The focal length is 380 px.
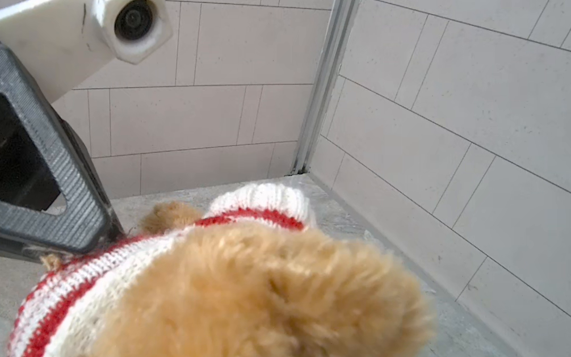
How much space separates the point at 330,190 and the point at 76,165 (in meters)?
0.75

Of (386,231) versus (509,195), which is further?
(386,231)

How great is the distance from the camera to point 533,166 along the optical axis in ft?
1.96

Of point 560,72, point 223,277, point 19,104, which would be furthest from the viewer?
point 560,72

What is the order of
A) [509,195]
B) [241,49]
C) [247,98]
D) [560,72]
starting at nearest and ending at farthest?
[560,72]
[509,195]
[241,49]
[247,98]

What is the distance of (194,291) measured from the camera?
76 mm

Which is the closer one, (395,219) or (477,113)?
(477,113)

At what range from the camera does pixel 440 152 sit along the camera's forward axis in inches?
27.25

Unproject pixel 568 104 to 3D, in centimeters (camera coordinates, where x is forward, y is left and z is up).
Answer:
(56.6, -31.6, 7.6)

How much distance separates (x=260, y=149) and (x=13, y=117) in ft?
2.45

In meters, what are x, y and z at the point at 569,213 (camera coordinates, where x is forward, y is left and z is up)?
(0.570, -0.327, -0.045)

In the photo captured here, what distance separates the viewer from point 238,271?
0.271ft

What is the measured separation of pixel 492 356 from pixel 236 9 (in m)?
0.62

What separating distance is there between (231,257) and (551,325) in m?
0.63

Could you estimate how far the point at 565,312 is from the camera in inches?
22.71

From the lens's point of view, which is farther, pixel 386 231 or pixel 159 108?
pixel 386 231

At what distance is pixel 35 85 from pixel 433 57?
0.66 m

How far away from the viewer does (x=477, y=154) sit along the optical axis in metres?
0.65

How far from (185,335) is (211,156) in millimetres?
754

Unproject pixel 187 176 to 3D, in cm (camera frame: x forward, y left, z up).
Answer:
(79.3, 21.4, 0.2)

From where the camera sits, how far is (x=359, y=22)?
800 millimetres

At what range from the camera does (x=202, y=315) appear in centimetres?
7.4

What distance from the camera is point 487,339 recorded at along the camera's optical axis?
602 mm
